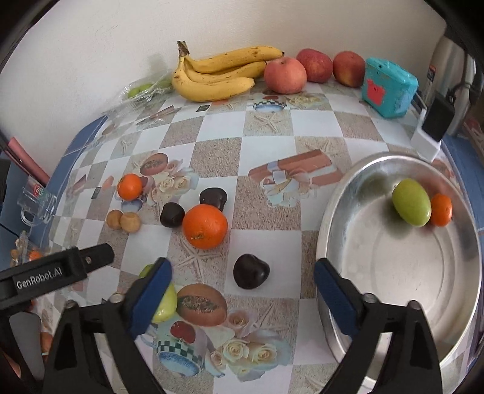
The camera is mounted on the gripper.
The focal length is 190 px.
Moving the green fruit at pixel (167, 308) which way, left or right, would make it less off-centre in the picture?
Right

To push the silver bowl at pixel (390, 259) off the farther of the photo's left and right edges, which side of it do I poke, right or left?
Right

